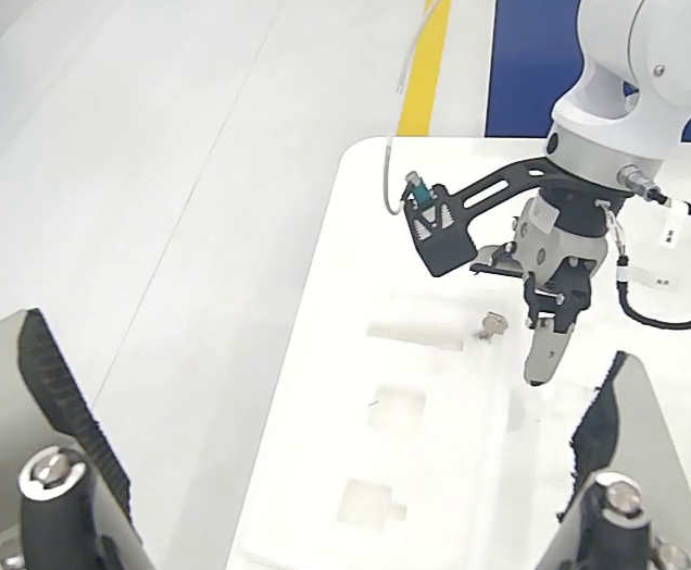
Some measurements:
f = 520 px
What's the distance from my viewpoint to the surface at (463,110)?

The camera is 170.7 centimetres from the surface at (463,110).

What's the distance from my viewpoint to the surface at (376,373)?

The camera is 50.6 centimetres from the surface at (376,373).

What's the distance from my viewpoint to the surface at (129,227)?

The camera is 160.5 centimetres from the surface at (129,227).

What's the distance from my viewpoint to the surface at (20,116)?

The camera is 208.1 centimetres from the surface at (20,116).

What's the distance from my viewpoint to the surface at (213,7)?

The camera is 234.5 centimetres from the surface at (213,7).

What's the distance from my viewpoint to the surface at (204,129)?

The camera is 183.2 centimetres from the surface at (204,129).

